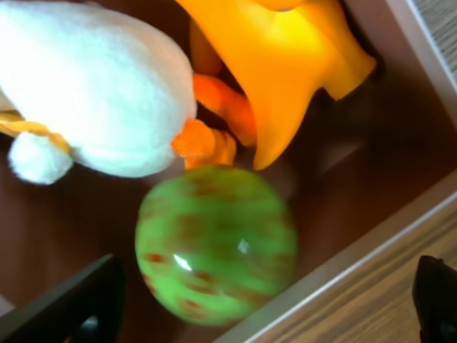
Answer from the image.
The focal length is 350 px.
The distance from the fingertips to the orange toy is 95 mm.
